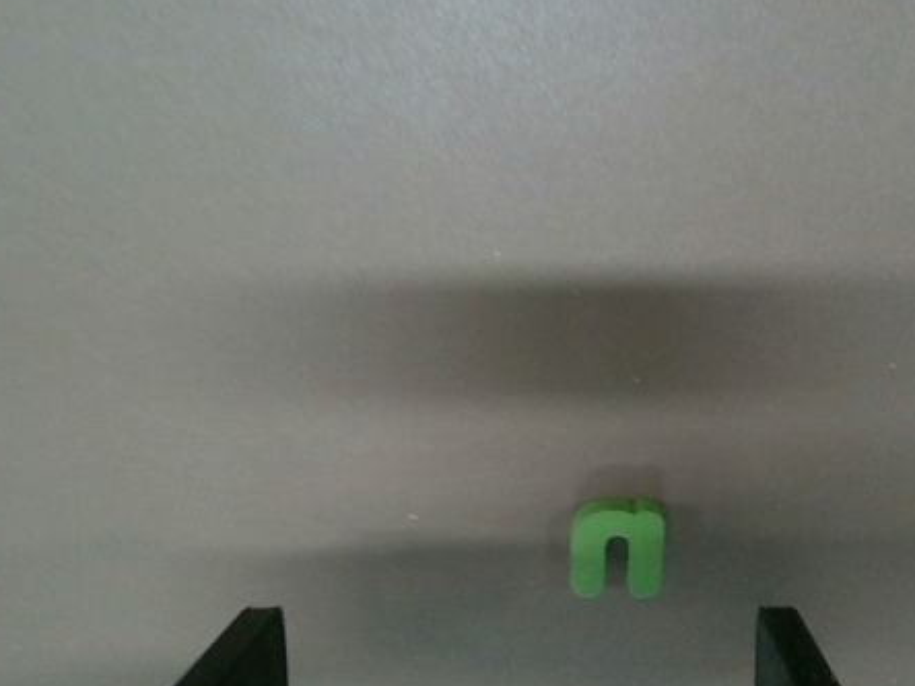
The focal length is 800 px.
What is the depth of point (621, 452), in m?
0.202
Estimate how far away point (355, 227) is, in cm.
18.9
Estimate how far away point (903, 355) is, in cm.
19.9
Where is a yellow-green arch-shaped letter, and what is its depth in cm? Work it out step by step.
Position in the image: (604, 520)
Opposite edges: (571, 547), (664, 547)
Apparent size = 664 - 571 = 93 px
Physical size ≈ 2.3 cm
Distance = focal length * physical size / apparent size = 800 * 2.3 / 93 = 19.8 cm
